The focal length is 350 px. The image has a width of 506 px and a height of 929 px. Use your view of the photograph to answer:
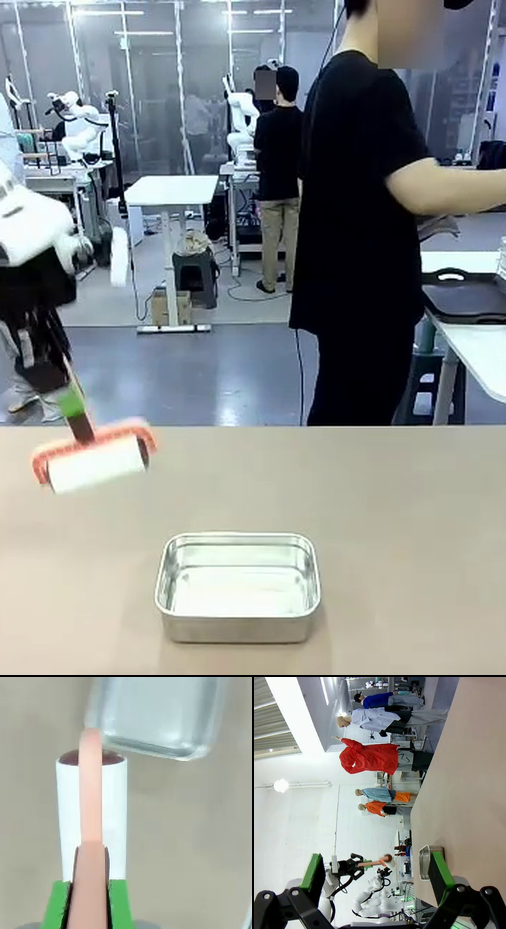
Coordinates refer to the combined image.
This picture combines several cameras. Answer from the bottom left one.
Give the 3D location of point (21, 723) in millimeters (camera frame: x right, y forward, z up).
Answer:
(-126, 401, 98)

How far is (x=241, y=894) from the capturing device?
0.43 meters

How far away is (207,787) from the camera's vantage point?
0.41m

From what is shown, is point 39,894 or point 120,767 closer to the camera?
point 120,767

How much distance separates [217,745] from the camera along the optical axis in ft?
1.33

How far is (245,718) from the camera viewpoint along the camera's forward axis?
400mm

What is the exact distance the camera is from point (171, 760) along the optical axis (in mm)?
407

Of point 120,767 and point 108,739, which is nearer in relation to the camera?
point 120,767

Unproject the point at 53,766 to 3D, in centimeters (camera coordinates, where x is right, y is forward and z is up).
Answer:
(-8.6, 40.8, 4.4)

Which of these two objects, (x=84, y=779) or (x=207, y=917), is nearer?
(x=84, y=779)

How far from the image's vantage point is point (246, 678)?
39.4 centimetres

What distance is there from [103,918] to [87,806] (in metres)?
0.06

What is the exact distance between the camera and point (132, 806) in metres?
0.41

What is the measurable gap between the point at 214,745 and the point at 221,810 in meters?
0.08

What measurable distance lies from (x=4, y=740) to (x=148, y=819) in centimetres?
20.1

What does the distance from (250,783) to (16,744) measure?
0.952 ft

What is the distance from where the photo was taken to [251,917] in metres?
0.58
